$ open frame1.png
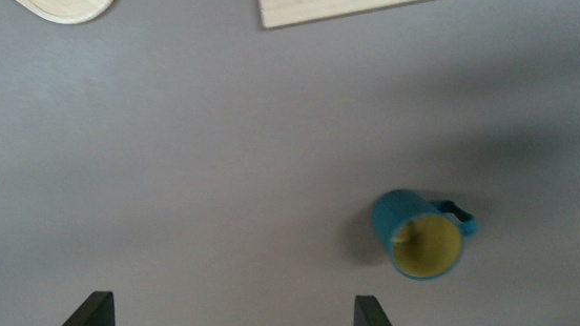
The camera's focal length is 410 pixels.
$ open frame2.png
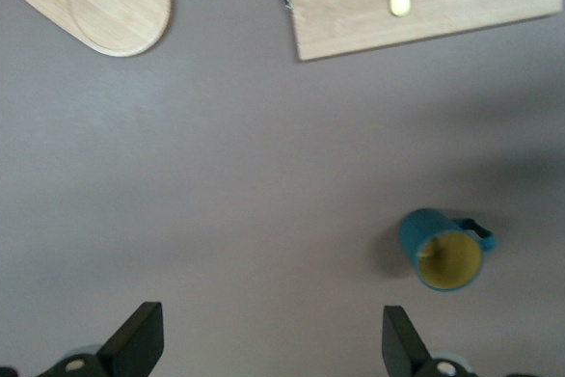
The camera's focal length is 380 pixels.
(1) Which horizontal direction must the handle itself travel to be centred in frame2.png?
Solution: Left
